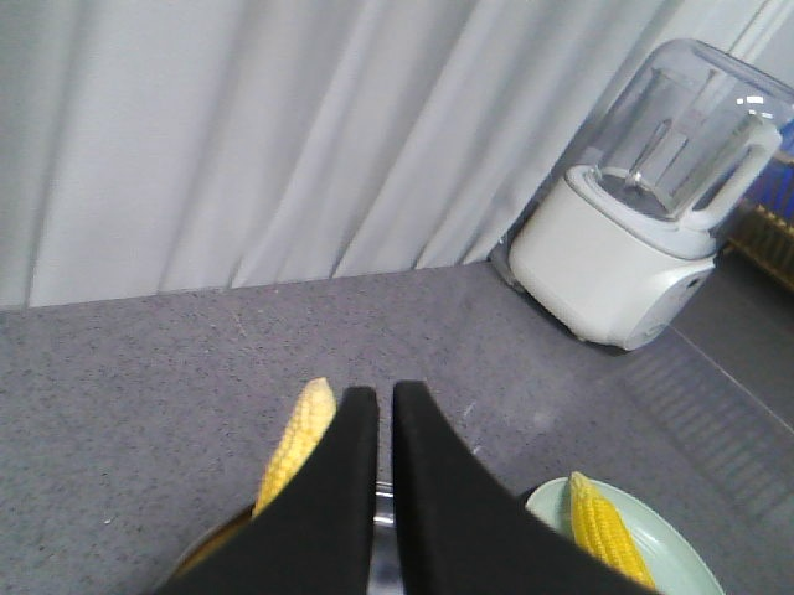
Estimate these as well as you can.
Operator: tcp to the corn cob at (602, 533) along the approach axis, how far
Reply in plain English.
Robot: 274 mm more.
Operator: how far should the hand go to the side and up or down to be in front of the corn cob at (602, 533)
Reply in plain English.
Robot: Jog 175 mm to the right and 307 mm down.
